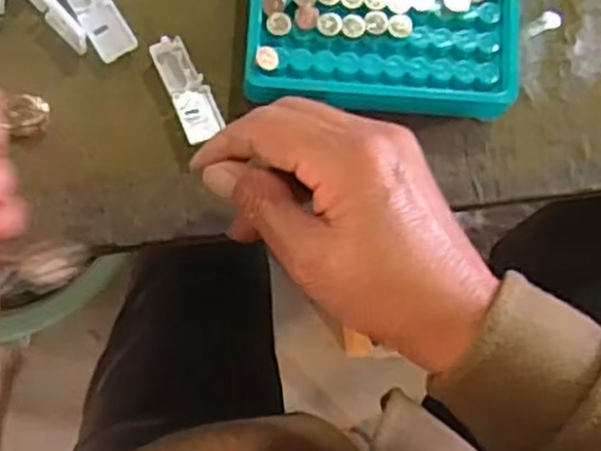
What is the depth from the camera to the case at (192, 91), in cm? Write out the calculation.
Edge pixels: (164, 36), (210, 139)
Actual size across the line of sight ≈ 5.5 cm
Size in pixels = sqrt((210 - 164)^2 + (139 - 36)^2) = 113 px
Focal length ≈ 750 px
Depth = focal length * actual size / size in pixels = 750 * 5.5 / 113 = 36.5 cm
